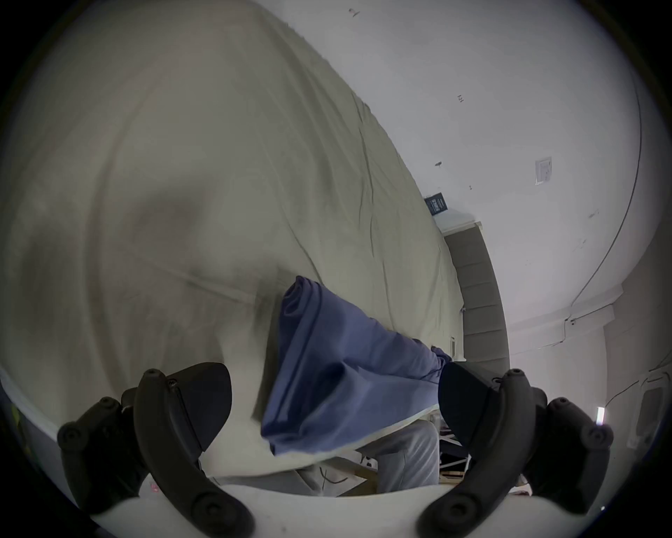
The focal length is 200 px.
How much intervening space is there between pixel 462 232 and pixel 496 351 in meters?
0.883

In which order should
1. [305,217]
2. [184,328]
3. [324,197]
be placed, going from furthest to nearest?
1. [324,197]
2. [305,217]
3. [184,328]

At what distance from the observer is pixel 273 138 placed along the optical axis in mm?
166

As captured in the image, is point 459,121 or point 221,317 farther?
point 459,121

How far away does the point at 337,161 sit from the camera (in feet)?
0.849

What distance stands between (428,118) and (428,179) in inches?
16.07

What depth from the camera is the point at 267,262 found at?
0.140 meters

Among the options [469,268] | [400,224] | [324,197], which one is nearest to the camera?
[324,197]

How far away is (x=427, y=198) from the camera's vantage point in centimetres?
122.6

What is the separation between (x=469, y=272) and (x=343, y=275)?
125.4cm

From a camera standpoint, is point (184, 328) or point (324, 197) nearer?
point (184, 328)

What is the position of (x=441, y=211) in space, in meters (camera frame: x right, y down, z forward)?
(0.775, -0.433, 1.294)

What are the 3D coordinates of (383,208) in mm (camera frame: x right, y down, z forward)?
(93, -120, 369)

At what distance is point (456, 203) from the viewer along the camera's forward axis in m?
1.204

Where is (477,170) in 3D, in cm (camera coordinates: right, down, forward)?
(89.1, -62.7, 94.5)

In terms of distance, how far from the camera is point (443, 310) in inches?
27.58

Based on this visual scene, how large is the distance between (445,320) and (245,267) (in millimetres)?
792

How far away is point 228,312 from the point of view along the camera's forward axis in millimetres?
109

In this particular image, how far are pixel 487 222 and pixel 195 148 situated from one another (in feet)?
5.852

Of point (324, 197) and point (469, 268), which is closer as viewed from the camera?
point (324, 197)

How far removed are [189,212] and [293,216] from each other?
0.090 meters

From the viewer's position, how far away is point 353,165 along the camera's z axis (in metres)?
0.303

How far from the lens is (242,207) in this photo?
13.0cm
